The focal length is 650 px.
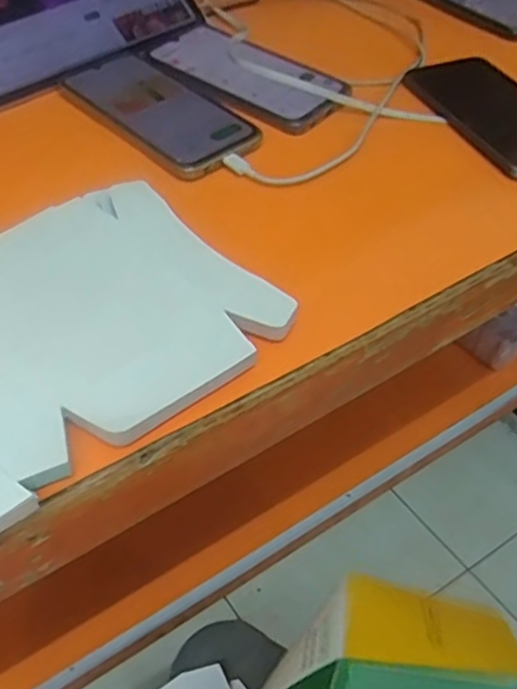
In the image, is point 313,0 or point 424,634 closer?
point 424,634

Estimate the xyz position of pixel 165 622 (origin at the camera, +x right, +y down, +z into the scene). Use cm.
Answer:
(-13.8, 41.1, 92.5)

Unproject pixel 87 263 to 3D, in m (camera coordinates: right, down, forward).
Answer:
(-0.103, -0.047, 0.391)

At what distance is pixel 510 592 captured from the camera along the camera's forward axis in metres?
1.11

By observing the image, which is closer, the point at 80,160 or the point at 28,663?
the point at 80,160

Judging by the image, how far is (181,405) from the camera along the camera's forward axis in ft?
1.11

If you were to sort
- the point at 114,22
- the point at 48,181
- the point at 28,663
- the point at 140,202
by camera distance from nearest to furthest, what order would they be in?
1. the point at 140,202
2. the point at 48,181
3. the point at 114,22
4. the point at 28,663

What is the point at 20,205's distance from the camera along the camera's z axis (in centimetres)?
48.4

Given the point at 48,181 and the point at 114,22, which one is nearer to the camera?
the point at 48,181

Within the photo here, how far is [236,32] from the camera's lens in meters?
0.61

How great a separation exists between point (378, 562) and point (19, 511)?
3.111ft

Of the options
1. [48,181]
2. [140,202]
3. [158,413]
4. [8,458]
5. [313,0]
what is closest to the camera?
[8,458]

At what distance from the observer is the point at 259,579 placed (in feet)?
3.63

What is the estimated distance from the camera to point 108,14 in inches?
23.23

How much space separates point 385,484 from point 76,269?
0.79 metres

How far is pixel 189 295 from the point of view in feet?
1.25

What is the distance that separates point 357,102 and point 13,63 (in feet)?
0.92

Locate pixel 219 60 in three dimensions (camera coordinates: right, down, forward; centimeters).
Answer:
(-3.4, -23.1, 56.2)

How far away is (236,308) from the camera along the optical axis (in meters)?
0.38

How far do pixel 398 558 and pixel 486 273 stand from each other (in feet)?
2.70

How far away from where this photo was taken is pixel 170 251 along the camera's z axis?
1.330 ft

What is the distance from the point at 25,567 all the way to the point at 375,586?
0.658 ft

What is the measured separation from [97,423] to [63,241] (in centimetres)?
13.7
